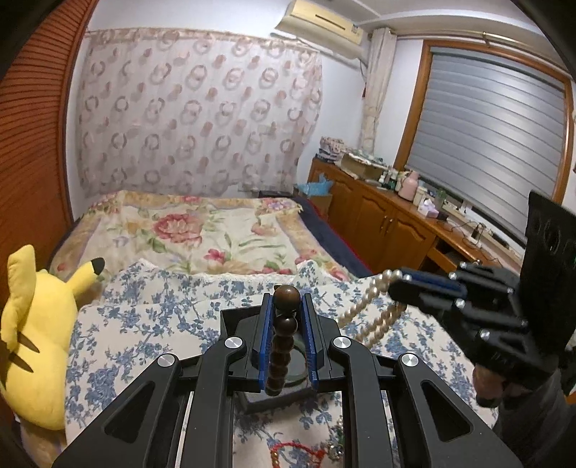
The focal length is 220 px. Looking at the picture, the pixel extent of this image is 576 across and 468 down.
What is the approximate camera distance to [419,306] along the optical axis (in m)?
0.116

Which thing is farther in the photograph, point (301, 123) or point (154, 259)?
point (301, 123)

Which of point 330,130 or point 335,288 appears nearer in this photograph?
point 335,288

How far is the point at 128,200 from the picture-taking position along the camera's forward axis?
3.283 ft

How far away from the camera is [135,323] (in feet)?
0.849

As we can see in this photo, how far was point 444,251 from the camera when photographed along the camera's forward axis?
3.824 feet

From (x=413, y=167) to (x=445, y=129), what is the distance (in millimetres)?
498

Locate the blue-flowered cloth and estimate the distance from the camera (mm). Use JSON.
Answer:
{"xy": [151, 324], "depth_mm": 268}

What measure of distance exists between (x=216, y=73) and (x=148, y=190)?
119.3 centimetres

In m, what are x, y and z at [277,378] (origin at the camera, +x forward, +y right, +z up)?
(0.129, -0.007, -0.089)

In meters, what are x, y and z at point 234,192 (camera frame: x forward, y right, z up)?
(2.094, -0.527, 0.521)

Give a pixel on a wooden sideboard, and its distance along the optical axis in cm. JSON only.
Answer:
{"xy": [389, 223], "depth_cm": 147.2}

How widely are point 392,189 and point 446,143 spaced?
26.57 inches

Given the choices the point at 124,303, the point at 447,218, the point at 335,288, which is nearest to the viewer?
the point at 335,288

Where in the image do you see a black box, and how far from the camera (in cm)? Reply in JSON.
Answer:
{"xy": [259, 400], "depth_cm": 17.7}

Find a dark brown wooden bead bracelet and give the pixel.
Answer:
[284,341]

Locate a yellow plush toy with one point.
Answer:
(39, 345)

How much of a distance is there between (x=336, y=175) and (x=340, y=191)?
17.8 cm

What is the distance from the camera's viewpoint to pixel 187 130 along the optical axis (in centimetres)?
157.2

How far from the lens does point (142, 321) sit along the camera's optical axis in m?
0.265

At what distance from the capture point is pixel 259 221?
4.009 ft

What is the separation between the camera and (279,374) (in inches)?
4.99

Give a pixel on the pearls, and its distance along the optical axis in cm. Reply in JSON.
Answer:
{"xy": [374, 309], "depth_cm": 40.6}
